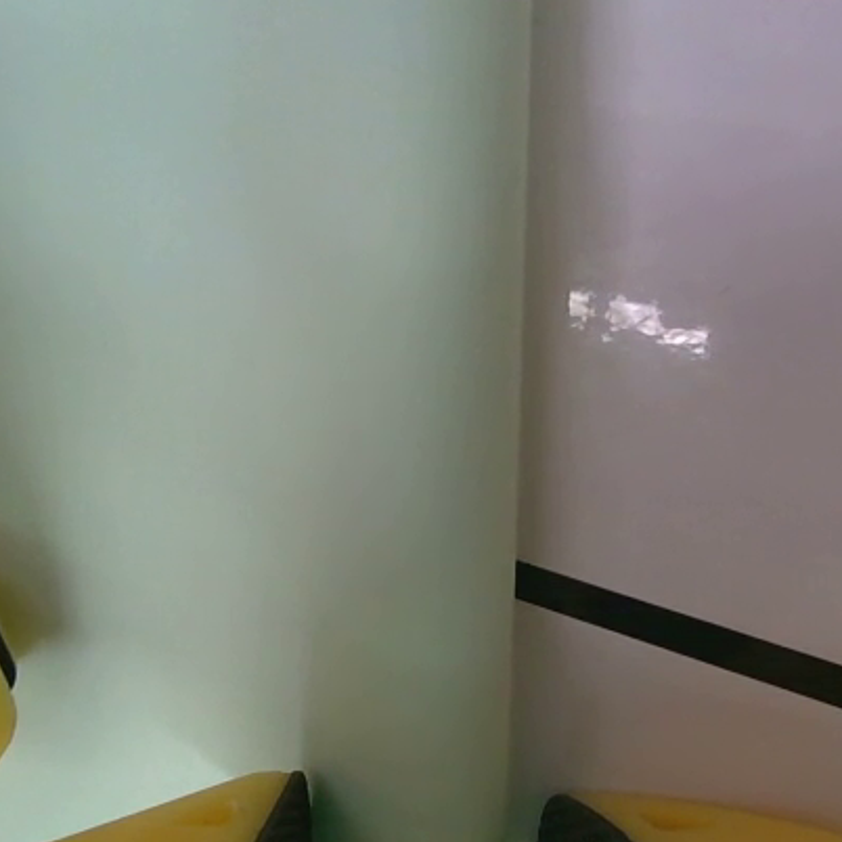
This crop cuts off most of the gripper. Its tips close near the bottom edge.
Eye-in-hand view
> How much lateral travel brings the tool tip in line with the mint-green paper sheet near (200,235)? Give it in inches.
Roughly 1.0 inches to the left.
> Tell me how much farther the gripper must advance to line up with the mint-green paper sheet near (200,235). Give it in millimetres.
Approximately 18 millimetres.
